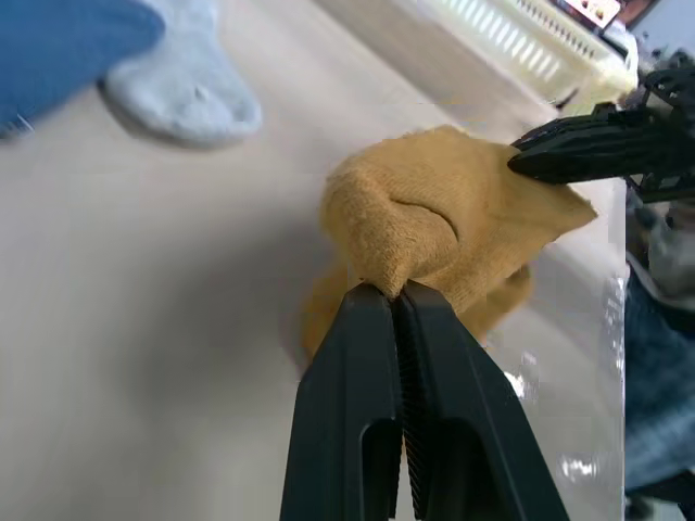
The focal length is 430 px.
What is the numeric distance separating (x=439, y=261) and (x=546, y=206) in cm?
11.7

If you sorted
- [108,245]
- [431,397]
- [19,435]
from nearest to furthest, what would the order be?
[431,397] < [19,435] < [108,245]

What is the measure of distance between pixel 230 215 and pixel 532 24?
0.313 m

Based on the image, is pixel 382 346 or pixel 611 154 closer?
pixel 382 346

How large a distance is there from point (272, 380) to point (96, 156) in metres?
0.119

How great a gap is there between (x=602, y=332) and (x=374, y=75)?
0.282 meters

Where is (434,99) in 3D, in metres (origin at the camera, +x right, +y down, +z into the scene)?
(0.088, -0.161, 0.422)

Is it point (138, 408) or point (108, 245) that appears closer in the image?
point (138, 408)

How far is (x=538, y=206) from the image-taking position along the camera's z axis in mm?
199

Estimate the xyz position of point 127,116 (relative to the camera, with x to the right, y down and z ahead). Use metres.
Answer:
(-0.103, -0.069, 0.201)

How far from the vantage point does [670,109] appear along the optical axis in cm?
18.6

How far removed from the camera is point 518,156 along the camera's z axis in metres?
0.204

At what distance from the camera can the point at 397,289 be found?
0.087m

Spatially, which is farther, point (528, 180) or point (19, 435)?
point (528, 180)

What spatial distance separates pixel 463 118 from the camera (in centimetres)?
42.1

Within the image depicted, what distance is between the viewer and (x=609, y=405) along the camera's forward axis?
0.754 ft

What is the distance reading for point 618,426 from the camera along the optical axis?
222 millimetres

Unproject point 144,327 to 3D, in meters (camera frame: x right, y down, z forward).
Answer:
(-0.066, 0.022, 0.141)

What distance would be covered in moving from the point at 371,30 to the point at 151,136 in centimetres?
34.9

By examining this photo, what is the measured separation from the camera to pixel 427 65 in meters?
0.471

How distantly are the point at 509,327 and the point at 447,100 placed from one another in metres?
0.286

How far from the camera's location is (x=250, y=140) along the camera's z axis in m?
0.234

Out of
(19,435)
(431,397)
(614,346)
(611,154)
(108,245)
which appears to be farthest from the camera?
(614,346)
